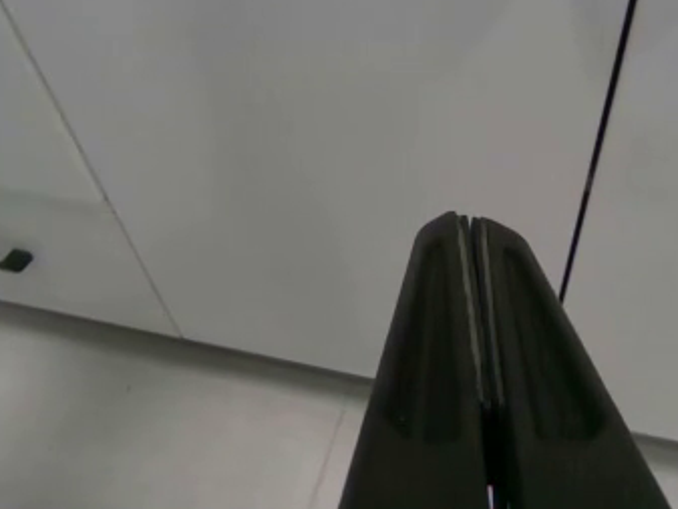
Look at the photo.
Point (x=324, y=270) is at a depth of 59.0 centimeters.
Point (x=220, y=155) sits 51.4 centimeters from the camera.
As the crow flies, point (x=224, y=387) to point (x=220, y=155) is 40.1 centimeters.
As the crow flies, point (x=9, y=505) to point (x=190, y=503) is 20.2 centimeters.
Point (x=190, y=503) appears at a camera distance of 74.8 centimeters.
